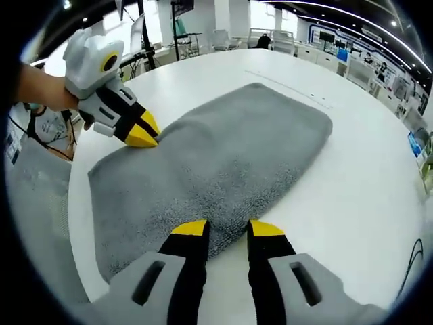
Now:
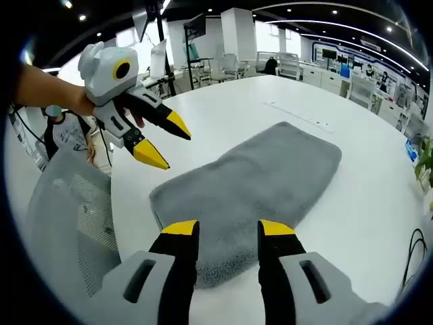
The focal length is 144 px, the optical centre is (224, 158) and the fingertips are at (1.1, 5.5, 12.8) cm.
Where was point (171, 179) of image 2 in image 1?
[113, 152]
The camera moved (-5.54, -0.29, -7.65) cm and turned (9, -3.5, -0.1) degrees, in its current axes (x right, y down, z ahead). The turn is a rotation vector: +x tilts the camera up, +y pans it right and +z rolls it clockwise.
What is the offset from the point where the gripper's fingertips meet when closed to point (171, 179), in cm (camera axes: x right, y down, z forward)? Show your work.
In image 1: (113, 152)
Lens distortion: too large to triangulate
Depth by eye ≈ 24.4 cm
Right of the camera ≈ -9.5 cm
Down from the camera ≈ 3.9 cm
From the fingertips = (right, down, depth) - fingertips = (-9.5, 3.9, 24.4) - (1.1, 5.5, 12.8) = (-10.6, -1.6, 11.6) cm
Is that point where the fingertips would close? no
